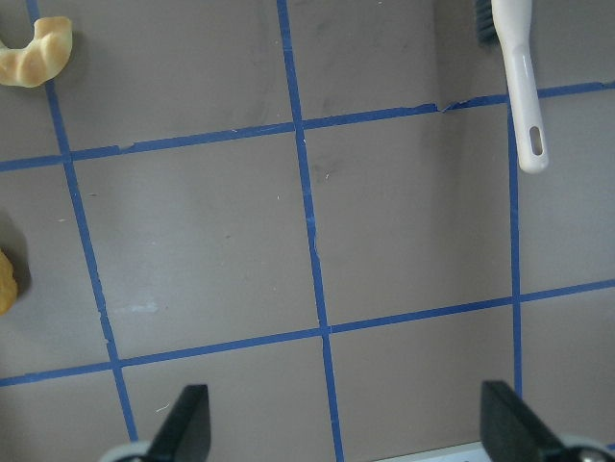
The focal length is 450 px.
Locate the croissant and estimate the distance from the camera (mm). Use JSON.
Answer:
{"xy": [37, 53], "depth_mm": 415}

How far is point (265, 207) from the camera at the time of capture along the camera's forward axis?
491 millimetres

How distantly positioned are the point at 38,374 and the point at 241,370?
0.231 meters

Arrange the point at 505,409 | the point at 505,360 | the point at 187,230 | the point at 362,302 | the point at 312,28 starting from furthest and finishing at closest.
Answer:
the point at 505,360, the point at 362,302, the point at 187,230, the point at 312,28, the point at 505,409

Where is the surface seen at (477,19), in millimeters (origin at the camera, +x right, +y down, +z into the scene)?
(177, -224, 468)

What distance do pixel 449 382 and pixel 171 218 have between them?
0.391m

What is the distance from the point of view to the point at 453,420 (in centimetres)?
57.2

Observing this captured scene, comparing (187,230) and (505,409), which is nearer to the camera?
(505,409)

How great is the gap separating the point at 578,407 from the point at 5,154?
2.456 feet

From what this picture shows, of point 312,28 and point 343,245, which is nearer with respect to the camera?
point 312,28

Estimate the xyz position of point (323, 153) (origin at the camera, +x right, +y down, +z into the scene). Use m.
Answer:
(0.016, -0.085, 0.484)

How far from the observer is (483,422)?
0.144 meters

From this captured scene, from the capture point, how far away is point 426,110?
1.587 ft

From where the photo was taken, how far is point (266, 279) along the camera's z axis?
50.9 centimetres

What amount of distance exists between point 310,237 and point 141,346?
23.2cm

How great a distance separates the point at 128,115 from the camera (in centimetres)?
45.8

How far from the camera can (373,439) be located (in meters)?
0.568

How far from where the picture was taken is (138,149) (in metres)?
0.466
